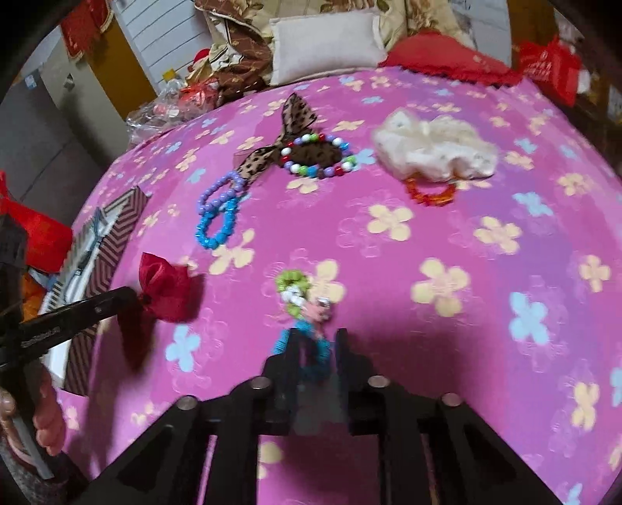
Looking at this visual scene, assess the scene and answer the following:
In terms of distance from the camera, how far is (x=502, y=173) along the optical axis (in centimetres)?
17.5

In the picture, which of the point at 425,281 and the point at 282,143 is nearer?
the point at 425,281

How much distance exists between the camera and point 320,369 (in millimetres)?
131

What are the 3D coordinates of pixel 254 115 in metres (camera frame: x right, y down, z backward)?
(-0.115, -0.311, -0.383)

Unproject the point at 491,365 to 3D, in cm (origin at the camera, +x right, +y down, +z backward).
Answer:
(10.5, 5.4, -10.5)

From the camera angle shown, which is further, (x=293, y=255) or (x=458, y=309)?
(x=293, y=255)

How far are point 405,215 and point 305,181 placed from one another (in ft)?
0.35

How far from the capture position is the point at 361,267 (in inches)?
6.38

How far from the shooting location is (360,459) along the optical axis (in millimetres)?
100

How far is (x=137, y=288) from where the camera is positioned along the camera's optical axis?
0.22 m

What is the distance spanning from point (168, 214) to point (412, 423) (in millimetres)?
336

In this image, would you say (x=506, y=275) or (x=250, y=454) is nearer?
(x=250, y=454)

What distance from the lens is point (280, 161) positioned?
0.24 metres

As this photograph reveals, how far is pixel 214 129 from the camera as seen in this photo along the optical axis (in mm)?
420

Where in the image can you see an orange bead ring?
(430, 192)

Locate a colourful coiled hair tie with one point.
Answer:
[303,311]

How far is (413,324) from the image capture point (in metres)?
0.13

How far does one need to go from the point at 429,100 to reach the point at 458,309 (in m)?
0.37

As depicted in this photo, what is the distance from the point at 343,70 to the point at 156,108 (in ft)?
2.55
